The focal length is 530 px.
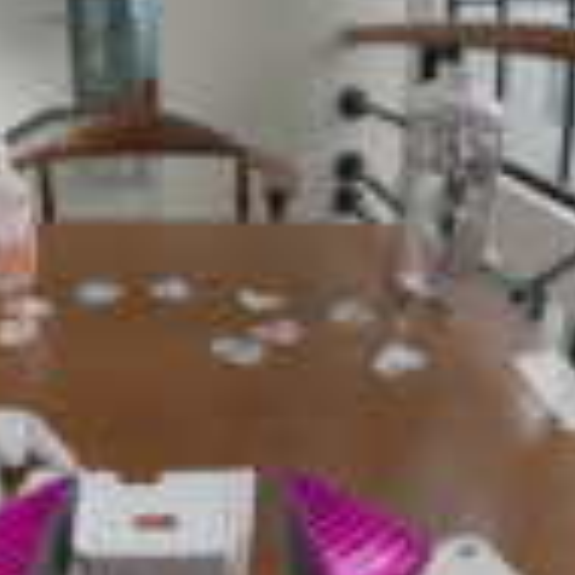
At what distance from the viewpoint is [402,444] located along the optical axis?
303 mm

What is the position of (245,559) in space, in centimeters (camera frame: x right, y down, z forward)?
(-1.2, 11.2, 19.7)

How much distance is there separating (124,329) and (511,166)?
0.618 m

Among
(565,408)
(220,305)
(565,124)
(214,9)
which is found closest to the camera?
(565,408)

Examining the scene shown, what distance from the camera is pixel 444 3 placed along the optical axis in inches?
228.94

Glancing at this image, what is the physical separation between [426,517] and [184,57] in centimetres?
149.5

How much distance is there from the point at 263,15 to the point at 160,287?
117.0 cm

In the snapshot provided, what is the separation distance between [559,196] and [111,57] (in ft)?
23.990

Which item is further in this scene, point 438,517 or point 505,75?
point 505,75

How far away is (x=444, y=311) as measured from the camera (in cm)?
46.4

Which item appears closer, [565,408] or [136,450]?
[136,450]

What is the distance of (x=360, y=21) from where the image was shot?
139.4cm

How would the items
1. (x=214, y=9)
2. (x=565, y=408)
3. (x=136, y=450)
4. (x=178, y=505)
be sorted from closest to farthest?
(x=178, y=505), (x=136, y=450), (x=565, y=408), (x=214, y=9)

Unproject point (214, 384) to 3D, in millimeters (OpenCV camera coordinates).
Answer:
(-46, 64, 342)

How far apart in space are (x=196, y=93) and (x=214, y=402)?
134.7cm

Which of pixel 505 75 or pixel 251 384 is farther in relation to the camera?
pixel 505 75

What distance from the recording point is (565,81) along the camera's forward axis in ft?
13.821

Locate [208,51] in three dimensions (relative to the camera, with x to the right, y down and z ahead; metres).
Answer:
(-0.204, -0.688, 1.428)

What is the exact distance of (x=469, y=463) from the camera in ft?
0.953

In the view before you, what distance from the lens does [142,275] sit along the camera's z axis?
1.580 ft

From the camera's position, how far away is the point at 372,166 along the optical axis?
5.152ft

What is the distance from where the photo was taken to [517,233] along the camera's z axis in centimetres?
436.2

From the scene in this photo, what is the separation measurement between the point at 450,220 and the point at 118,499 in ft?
1.171
